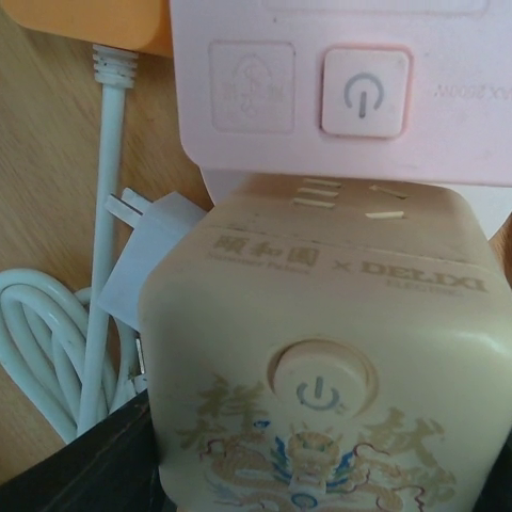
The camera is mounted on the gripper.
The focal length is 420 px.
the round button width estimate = 13 millimetres
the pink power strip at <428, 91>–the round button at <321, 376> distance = 43 millimetres
